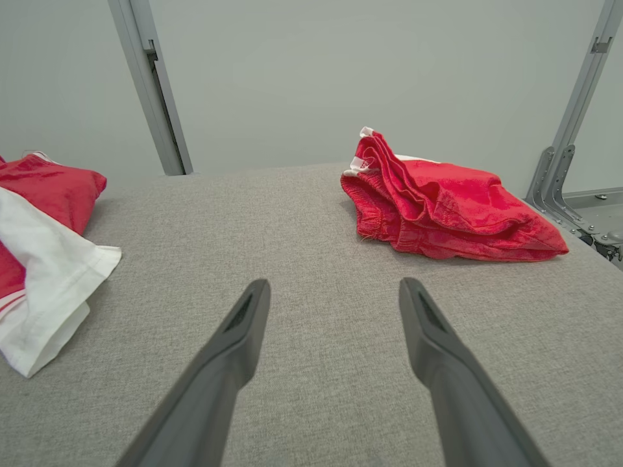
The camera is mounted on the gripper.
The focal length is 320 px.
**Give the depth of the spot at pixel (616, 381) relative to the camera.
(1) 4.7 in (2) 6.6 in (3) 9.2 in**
(2) 6.6 in

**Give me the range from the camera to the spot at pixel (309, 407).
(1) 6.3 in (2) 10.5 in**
(1) 6.3 in

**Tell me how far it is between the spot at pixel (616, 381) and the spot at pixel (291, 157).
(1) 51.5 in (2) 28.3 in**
(2) 28.3 in

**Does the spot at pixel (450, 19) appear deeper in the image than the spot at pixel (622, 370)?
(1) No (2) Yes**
(2) Yes

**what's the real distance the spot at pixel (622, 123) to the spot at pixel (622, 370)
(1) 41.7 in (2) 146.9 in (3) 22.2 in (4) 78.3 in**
(1) 41.7 in

